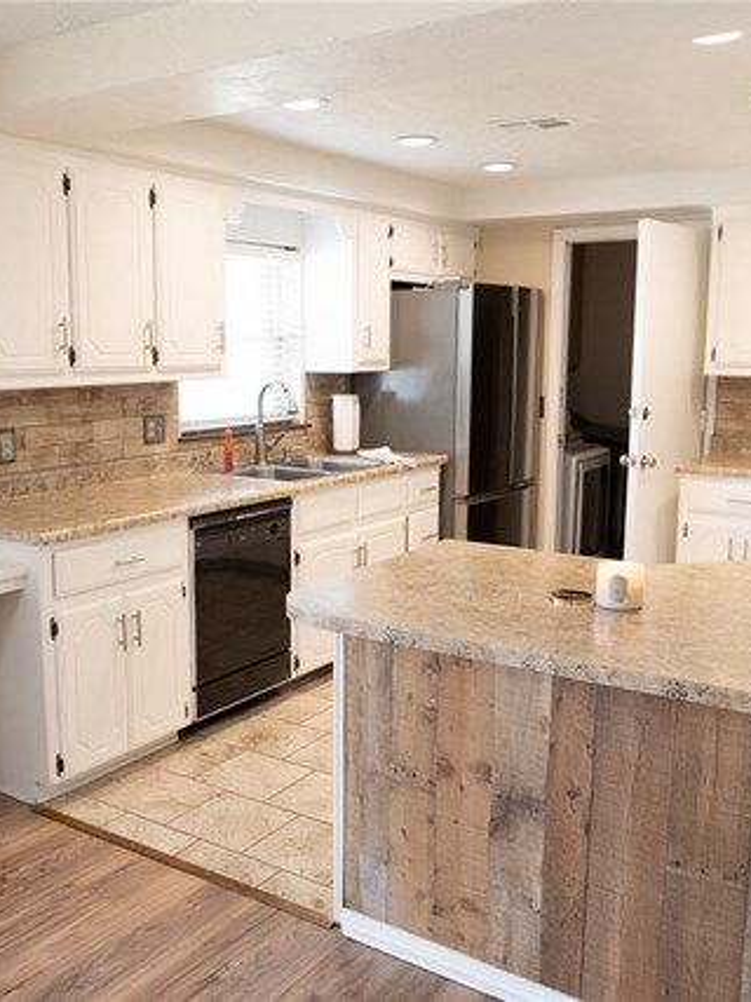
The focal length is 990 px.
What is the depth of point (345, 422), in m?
5.020
